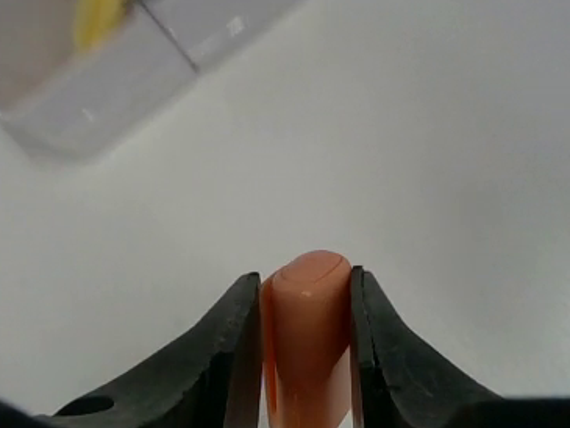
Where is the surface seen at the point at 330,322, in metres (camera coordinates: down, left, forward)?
(0.023, -0.010, 0.134)

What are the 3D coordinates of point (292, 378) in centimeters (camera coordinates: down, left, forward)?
(3.7, -0.2, 13.9)

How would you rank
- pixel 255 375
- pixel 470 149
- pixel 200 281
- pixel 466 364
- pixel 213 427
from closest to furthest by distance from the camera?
pixel 213 427, pixel 255 375, pixel 466 364, pixel 470 149, pixel 200 281

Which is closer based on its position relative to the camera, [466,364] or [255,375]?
[255,375]

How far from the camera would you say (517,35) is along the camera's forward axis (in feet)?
1.067

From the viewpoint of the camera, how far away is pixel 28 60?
1.162 ft

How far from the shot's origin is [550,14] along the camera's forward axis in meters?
0.323

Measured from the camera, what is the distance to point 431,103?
1.080 feet

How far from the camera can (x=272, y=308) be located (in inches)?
5.34

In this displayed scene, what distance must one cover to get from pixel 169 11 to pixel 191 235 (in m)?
0.120

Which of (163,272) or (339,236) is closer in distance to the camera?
(339,236)

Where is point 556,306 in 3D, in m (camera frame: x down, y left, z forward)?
(0.044, -0.128, 0.283)

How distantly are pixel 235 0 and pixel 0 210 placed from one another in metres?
0.195

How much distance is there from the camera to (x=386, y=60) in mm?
344

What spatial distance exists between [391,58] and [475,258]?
0.403ft

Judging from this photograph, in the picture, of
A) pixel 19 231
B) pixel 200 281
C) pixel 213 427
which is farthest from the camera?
pixel 19 231

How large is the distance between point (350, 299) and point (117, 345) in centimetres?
24.2

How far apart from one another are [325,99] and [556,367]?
185 mm

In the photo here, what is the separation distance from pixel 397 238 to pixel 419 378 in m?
0.235

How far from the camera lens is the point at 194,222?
35.2cm

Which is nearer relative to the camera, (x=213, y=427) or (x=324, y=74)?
(x=213, y=427)

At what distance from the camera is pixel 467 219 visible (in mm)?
306

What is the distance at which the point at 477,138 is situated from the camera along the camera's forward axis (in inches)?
12.46
